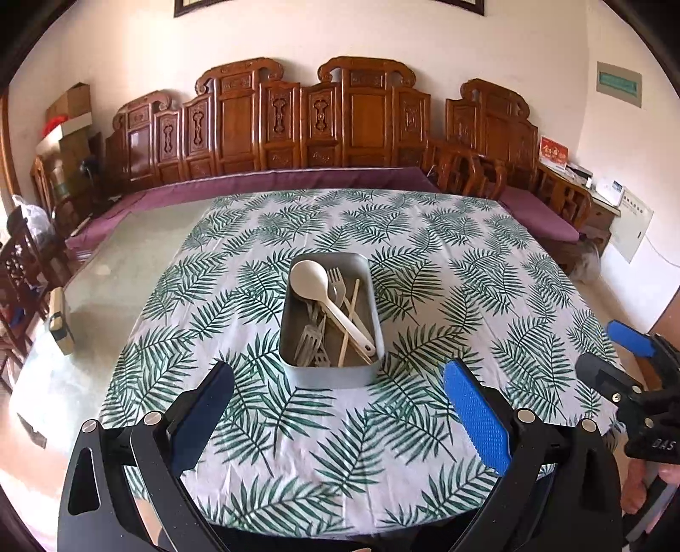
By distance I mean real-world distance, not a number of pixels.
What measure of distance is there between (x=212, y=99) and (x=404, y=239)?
1358 mm

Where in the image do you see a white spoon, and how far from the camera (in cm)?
(313, 283), 38.8 cm

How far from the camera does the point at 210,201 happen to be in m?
0.720

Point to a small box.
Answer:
(60, 319)

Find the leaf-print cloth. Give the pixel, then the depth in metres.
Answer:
[446, 272], 0.479 metres

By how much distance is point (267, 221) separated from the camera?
0.612 m

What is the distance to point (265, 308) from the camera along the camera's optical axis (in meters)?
0.404

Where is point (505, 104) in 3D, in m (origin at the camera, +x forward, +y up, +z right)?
(1.049, 1.124, 1.005)

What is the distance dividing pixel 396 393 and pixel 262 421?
0.547 feet

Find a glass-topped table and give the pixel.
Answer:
[123,263]

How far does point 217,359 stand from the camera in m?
0.329

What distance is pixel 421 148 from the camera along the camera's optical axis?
4.064 ft

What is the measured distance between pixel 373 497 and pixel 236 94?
1.634m

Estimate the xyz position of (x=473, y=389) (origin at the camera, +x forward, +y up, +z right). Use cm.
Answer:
(8.8, -3.9, 5.3)

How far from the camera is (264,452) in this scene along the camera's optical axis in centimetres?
24.2

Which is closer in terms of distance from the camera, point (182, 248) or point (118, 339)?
point (118, 339)

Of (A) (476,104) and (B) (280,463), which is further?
(A) (476,104)

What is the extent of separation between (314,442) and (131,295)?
0.462 meters

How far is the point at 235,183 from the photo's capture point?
112.7cm

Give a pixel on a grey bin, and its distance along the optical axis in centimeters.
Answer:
[293, 338], 33.7 centimeters

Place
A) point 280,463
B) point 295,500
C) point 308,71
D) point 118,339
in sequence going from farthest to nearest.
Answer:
1. point 308,71
2. point 118,339
3. point 280,463
4. point 295,500

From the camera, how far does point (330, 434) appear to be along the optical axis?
0.866ft
